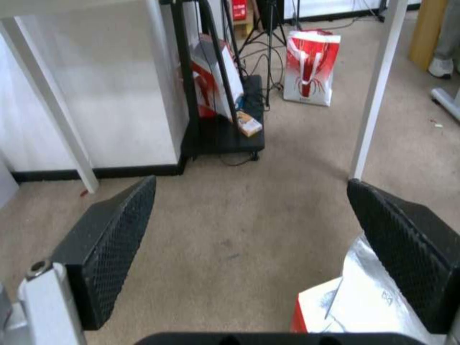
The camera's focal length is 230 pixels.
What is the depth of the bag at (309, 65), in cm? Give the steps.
True size: about 26.2 cm
Endpoints: (286, 62), (332, 69)
Size in pixels = sqrt((332 - 286)^2 + (69 - 62)^2) = 47 px
Distance = focal length * true size / size in pixels = 230 * 26.2 / 47 = 128.2 cm
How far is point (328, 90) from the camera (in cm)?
137.6
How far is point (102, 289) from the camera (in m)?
0.074
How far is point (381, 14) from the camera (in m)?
2.454
